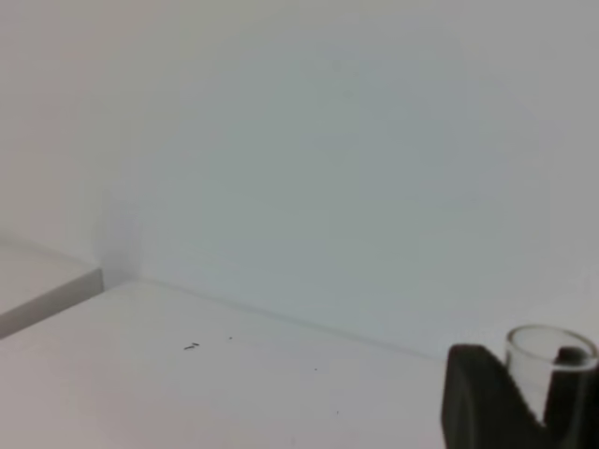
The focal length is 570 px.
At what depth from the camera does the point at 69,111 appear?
516 mm

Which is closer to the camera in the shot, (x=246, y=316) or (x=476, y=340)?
(x=476, y=340)

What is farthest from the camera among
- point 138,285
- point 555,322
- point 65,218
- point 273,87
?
point 65,218

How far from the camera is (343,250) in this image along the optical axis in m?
0.42

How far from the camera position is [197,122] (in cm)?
45.1

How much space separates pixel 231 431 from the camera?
0.32 metres

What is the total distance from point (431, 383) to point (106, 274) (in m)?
0.33

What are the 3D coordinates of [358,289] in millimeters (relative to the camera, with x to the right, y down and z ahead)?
(51, 36, 419)

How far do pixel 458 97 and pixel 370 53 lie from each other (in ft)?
0.21

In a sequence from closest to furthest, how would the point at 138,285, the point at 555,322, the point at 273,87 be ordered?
the point at 555,322, the point at 273,87, the point at 138,285

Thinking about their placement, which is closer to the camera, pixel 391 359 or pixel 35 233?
pixel 391 359

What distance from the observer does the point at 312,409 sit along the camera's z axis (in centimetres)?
33.3

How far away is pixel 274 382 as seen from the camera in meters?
0.36

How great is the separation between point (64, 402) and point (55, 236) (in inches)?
10.69

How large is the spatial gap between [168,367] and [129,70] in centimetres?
24.7

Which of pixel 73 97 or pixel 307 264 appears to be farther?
pixel 73 97

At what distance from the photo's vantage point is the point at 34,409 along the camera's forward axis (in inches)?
13.06

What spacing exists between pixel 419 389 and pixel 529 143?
0.16 m

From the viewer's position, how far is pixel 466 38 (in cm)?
33.9

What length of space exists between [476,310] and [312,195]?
13.9 cm

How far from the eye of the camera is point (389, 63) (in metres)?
0.36

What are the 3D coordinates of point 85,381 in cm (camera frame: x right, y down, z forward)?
(-12.8, 8.8, 35.9)

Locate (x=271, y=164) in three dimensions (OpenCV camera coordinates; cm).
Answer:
(-1.3, -5.8, 42.8)
